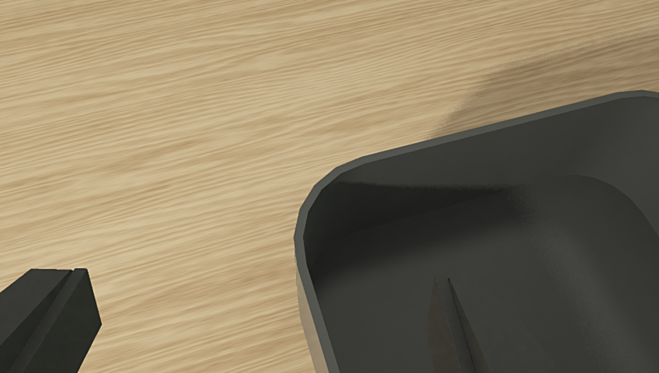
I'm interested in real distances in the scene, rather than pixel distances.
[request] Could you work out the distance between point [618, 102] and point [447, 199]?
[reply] 9.8 centimeters
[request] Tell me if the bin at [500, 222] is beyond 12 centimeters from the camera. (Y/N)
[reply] Y
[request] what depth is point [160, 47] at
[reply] 36.2 centimeters
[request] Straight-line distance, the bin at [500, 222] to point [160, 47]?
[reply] 25.4 centimeters
